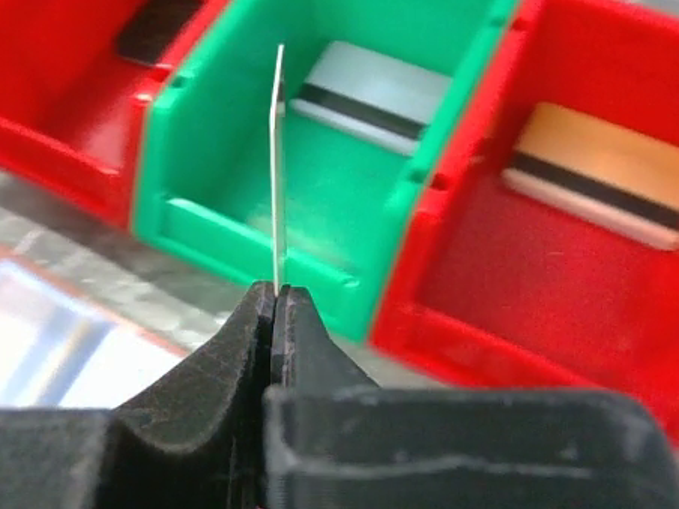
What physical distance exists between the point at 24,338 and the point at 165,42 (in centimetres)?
19.0

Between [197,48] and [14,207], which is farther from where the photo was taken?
[14,207]

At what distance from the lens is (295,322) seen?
0.383 feet

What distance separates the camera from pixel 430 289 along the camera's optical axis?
1.020 ft

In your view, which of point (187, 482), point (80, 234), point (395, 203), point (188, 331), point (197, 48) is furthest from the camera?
point (80, 234)

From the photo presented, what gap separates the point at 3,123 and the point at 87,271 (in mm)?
84

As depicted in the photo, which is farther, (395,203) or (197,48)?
(197,48)

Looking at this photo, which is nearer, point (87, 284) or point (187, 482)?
point (187, 482)

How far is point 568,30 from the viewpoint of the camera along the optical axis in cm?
30.6

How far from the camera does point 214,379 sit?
8.9 centimetres

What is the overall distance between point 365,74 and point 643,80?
0.463 feet

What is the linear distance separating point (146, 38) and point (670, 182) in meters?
0.303

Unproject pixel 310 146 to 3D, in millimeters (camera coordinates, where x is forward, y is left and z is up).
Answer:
(352, 16, 59)

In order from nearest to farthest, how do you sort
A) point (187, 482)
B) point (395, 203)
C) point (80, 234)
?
1. point (187, 482)
2. point (395, 203)
3. point (80, 234)

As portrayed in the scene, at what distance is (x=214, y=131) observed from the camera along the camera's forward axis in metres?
0.308

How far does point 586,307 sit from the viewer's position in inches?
12.21

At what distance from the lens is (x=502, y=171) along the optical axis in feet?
1.117

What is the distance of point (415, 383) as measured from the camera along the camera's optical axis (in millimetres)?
300

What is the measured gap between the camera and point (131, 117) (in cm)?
27.5

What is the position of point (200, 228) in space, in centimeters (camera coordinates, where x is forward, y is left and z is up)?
(28.6, 6.2, 1.1)

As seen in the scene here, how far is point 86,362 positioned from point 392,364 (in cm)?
14.4

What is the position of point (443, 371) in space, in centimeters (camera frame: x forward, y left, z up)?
(26.7, -4.2, -4.7)

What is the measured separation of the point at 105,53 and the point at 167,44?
1.54 inches
